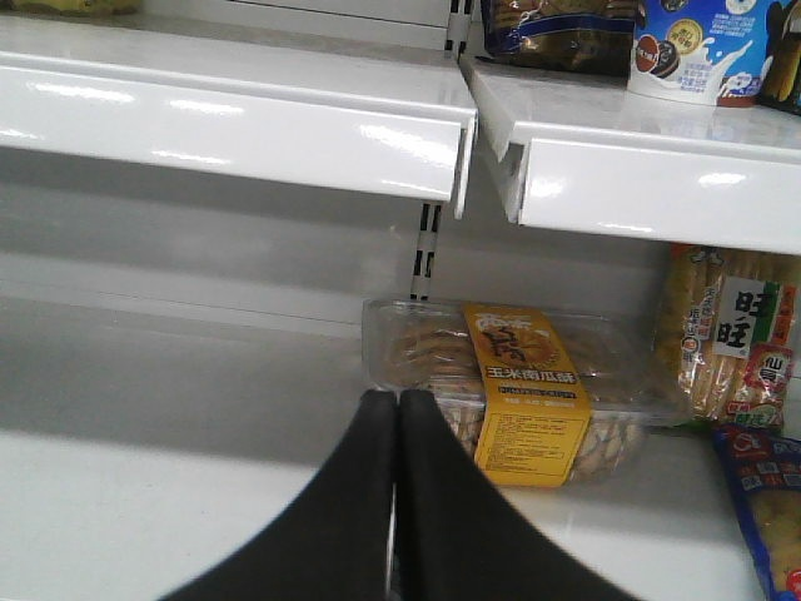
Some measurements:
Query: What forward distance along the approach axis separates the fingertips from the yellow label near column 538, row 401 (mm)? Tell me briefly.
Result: 264 millimeters ahead.
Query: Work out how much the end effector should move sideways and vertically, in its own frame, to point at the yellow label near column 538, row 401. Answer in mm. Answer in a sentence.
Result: You'd move 98 millimeters right and 159 millimeters down.
